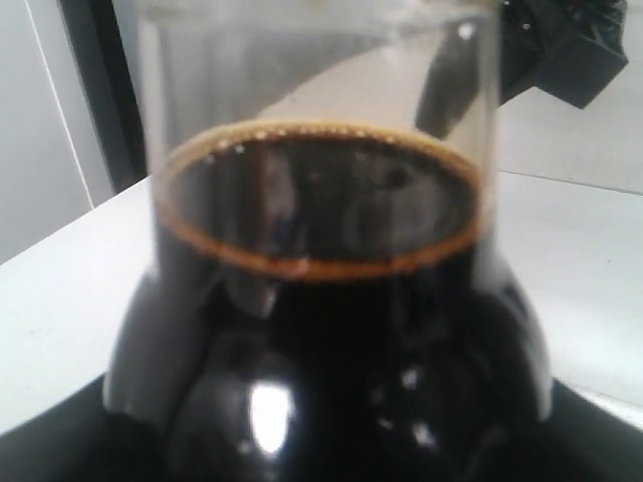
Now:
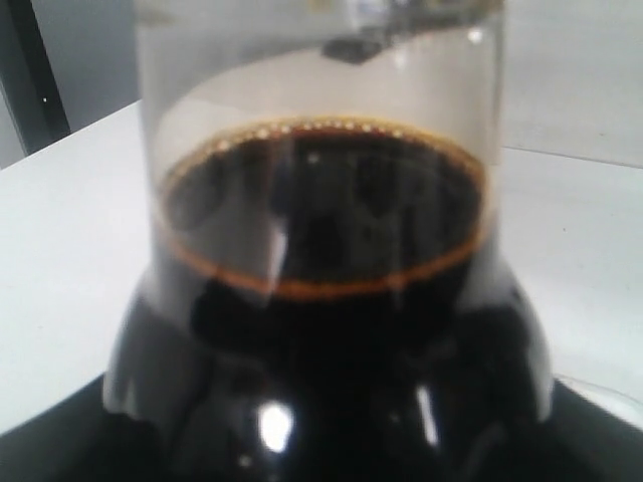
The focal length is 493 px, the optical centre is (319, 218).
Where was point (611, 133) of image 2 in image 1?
out of view
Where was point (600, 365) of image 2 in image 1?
[640, 382]
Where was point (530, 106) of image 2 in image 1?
[582, 137]
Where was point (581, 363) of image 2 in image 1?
[623, 380]
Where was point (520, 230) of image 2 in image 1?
[571, 258]
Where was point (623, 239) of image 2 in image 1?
out of view
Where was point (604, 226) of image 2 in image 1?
out of view
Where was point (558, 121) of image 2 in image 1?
[609, 152]
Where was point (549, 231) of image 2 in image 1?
[598, 260]
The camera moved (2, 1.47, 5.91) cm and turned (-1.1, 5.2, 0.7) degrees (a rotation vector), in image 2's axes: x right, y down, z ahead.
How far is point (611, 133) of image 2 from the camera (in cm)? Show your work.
In image 1: out of view, so can't triangulate
Depth by eye ≈ 50.0 cm
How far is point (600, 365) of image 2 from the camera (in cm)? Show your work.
In image 1: (640, 382)
Lens distortion: small
Without the rotation = (640, 382) rotated by (1.1, -5.2, -0.7) degrees = (580, 360)
Shift in x = 580 − 600 = -20 px
Pixels from centre = 580 − 319 = 261 px
Depth = (focal length × move right − pixels from centre × move ahead) / shift = (493 × 2 − 261 × 5.91) / (-20) = (986 − 1542.51) / (-20) = -556.51 / (-20) = 27.8 cm
